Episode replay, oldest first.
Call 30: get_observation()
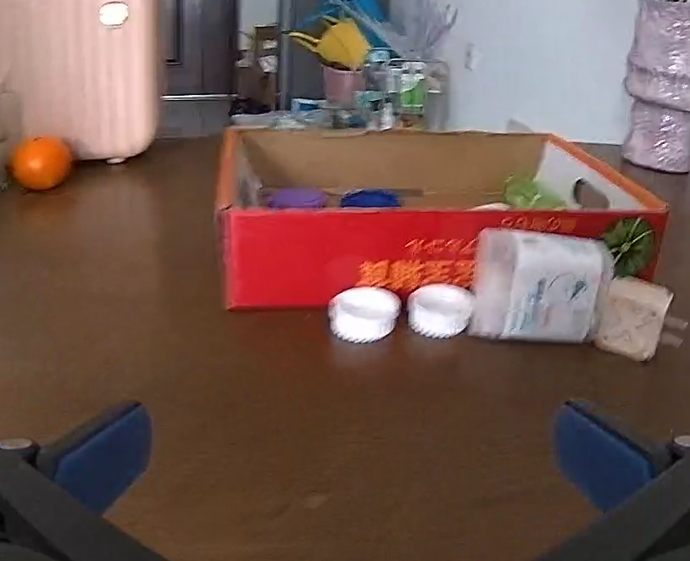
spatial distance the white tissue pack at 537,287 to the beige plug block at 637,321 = 71 mm.
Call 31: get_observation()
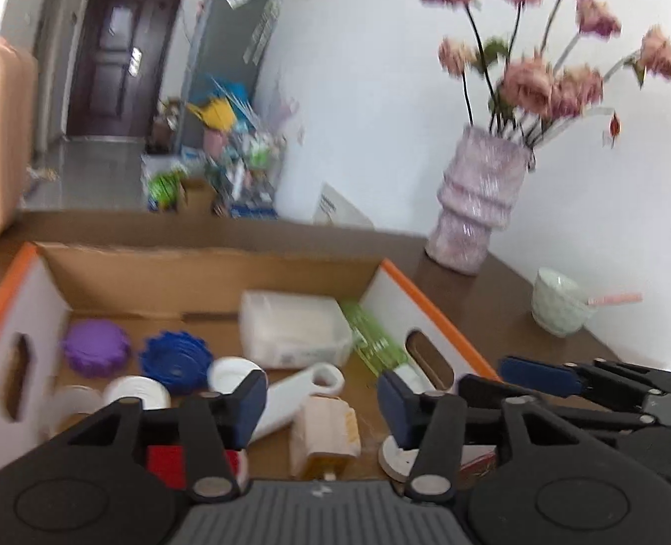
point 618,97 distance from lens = 488 mm.
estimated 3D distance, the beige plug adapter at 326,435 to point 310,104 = 1801 mm.
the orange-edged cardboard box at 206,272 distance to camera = 300 mm.
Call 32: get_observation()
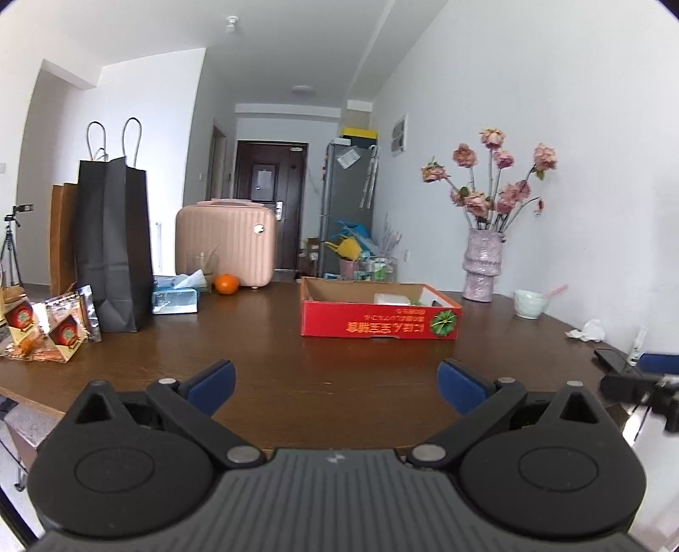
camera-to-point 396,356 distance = 540 mm.
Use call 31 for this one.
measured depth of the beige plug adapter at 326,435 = 196 mm.
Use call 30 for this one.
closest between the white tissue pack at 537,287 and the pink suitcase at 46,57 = The white tissue pack.
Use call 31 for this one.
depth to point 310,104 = 1734 mm.
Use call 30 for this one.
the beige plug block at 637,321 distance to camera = 368 mm.
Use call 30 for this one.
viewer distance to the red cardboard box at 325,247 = 399 mm.
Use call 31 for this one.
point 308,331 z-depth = 287 mm.
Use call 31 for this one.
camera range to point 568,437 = 71 mm.
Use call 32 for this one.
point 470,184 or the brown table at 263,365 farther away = Point 470,184.
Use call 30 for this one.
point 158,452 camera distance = 290 mm.
